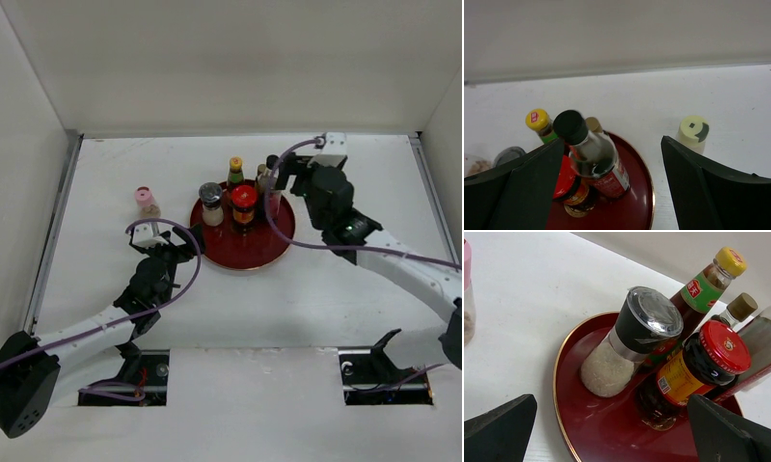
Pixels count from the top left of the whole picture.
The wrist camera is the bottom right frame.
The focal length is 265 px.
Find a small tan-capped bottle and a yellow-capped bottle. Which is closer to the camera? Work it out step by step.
Small tan-capped bottle: at (741, 306), depth ≈ 32.5 cm
Yellow-capped bottle: at (731, 260), depth ≈ 25.9 cm
Compare the depths: 25.9 < 32.5
Closer to the camera: yellow-capped bottle
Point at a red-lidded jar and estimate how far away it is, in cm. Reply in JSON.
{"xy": [722, 345], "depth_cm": 26.8}
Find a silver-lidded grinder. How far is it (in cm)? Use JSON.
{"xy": [648, 316], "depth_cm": 23.5}
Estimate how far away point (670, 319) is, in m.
0.254
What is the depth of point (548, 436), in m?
0.275
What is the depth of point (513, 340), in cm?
31.7
